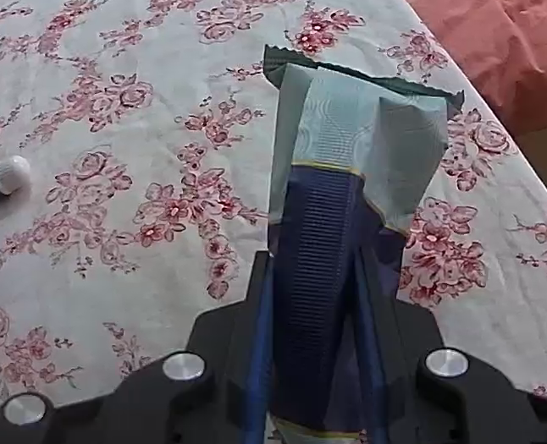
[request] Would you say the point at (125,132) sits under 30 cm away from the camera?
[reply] yes
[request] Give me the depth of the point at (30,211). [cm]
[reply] 21.0
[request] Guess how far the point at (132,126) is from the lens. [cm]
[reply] 22.8
